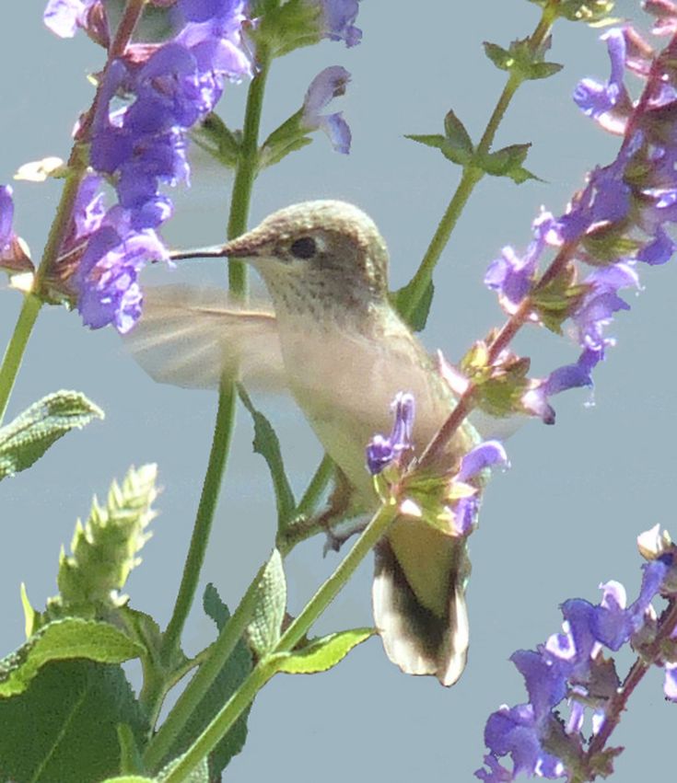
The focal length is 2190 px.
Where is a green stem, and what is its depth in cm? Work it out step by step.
Location: (225, 390)
Opposite edges: (160, 694), (266, 59)
Apparent span = √((266 - 160)² + (694 - 59)²) = 644 px
Physical span ≈ 9.3 cm
Distance = focal length × physical span / apparent span = 2190 × 9.3 / 644 = 31.6 cm
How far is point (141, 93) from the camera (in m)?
0.260
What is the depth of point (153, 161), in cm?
26.3
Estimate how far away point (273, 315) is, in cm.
31.9
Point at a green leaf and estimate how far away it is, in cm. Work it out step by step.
Location: (219, 695)
Opposite edges: (212, 779), (215, 588)
Apparent span = √((215 - 212)² + (779 - 588)²) = 191 px
Physical span ≈ 2.8 cm
Distance = focal length × physical span / apparent span = 2190 × 2.8 / 191 = 32.1 cm
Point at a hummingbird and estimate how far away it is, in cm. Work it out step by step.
Location: (334, 392)
Opposite edges: (250, 234), (463, 664)
Apparent span = √((463 - 250)² + (664 - 234)²) = 480 px
Physical span ≈ 7.1 cm
Distance = focal length × physical span / apparent span = 2190 × 7.1 / 480 = 32.4 cm
